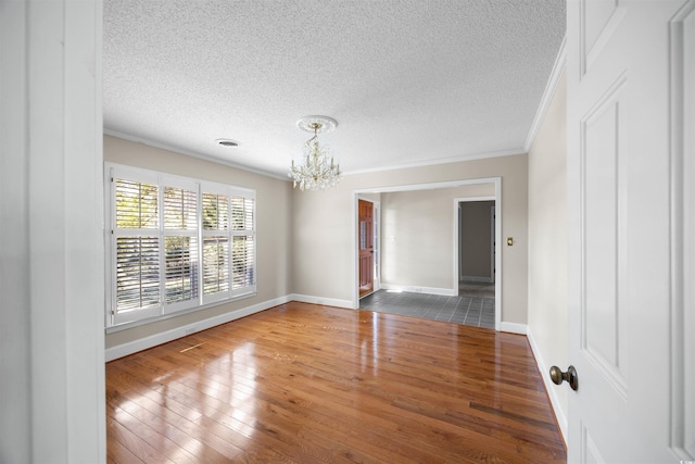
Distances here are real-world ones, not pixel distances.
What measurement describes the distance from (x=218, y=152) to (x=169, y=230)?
48.4 inches

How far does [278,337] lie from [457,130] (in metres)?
3.41

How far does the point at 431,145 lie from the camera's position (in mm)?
3549

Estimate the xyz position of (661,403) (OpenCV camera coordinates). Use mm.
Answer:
(525, 287, 455)

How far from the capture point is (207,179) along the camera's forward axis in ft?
13.1

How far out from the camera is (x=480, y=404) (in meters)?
2.19

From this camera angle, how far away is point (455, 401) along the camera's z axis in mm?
2240

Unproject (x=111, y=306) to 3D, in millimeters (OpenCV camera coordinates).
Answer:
(-2548, 808, 2938)

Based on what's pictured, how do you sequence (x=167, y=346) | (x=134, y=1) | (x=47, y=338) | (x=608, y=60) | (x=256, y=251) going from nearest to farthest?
(x=47, y=338), (x=608, y=60), (x=134, y=1), (x=167, y=346), (x=256, y=251)

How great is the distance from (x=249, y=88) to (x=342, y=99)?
2.47 ft

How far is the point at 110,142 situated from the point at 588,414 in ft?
13.7

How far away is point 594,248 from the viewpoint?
699mm

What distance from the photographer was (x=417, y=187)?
4.49m

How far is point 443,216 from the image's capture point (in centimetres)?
615

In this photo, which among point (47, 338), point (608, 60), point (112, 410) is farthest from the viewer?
point (112, 410)

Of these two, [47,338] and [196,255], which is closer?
[47,338]

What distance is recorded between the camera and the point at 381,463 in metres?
1.65

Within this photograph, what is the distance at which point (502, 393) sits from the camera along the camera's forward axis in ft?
7.66

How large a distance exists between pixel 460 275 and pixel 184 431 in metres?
7.46

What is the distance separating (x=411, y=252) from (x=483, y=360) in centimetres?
364

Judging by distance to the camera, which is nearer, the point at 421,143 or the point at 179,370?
the point at 179,370

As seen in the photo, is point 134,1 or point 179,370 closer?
point 134,1

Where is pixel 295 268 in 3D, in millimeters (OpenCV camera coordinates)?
(-1063, 761, 5613)
